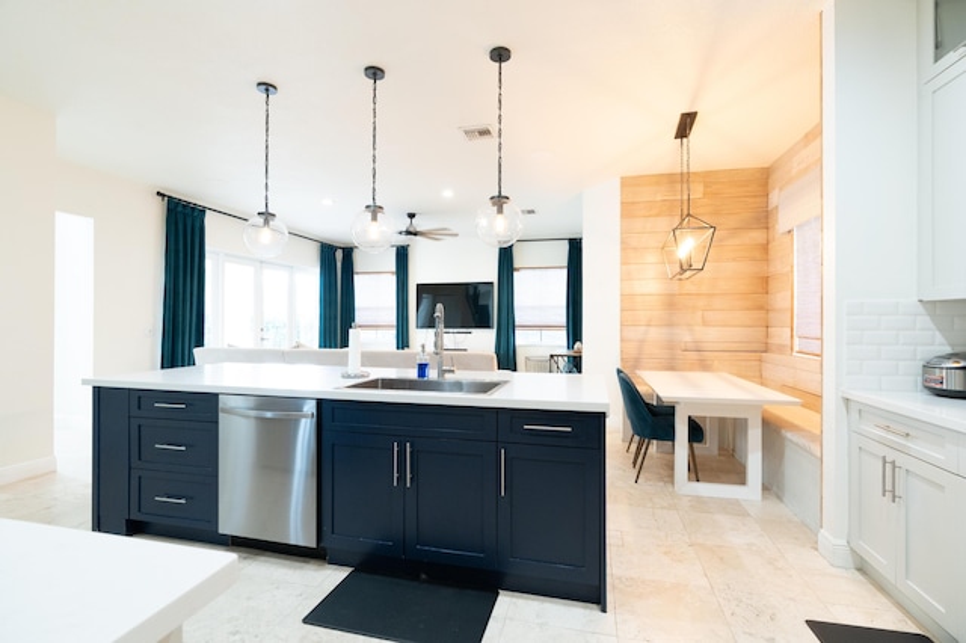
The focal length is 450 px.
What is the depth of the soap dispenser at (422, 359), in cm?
260.9
